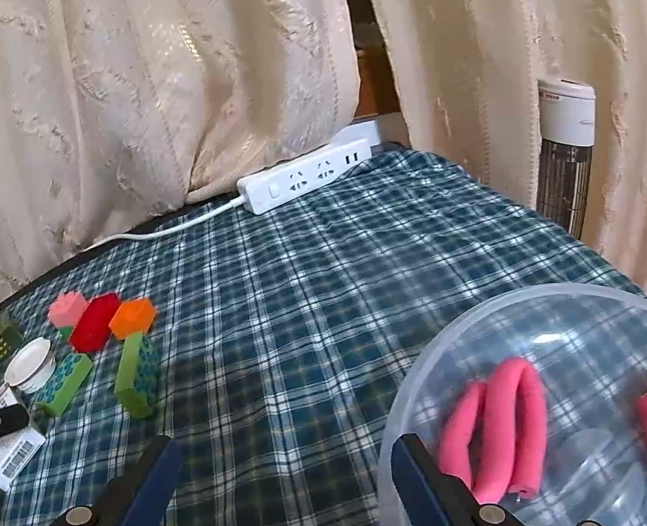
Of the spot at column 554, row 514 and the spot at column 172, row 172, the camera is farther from the spot at column 172, row 172.
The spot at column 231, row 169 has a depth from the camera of 48.4 centimetres.
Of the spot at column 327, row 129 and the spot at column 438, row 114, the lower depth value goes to the spot at column 327, row 129.
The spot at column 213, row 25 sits 41.7 centimetres from the camera.
